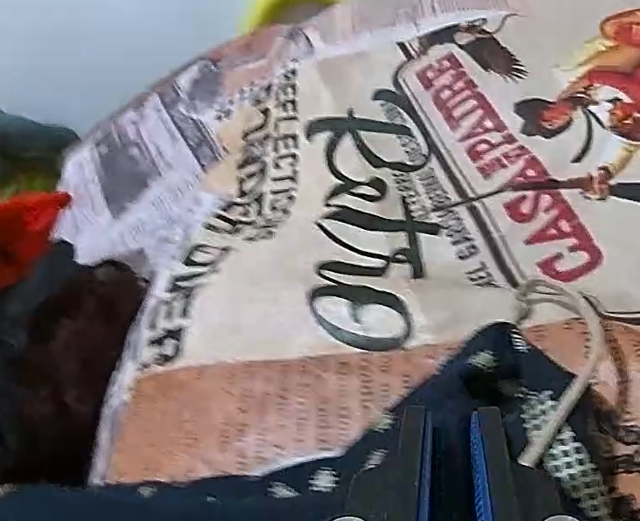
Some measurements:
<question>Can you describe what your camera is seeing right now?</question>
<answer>My gripper is over a dark navy cloth with pale markings and a light cord, lying beside fabric printed like newspaper pages, with more dark and red material off to the left.</answer>
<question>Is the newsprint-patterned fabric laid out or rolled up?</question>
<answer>It is laid out, with its printed side showing.</answer>
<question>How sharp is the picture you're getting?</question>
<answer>It is somewhat soft and blurry, though the large lettering is still readable.</answer>
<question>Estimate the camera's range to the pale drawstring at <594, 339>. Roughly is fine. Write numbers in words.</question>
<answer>twenty-one centimetres</answer>
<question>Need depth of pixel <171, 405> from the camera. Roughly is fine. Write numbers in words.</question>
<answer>thirty centimetres</answer>
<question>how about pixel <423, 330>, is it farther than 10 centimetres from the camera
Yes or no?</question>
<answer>yes</answer>
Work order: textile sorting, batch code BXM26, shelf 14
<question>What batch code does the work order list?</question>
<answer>BXM26</answer>
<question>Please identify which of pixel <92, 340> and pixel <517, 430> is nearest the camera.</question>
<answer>pixel <517, 430></answer>
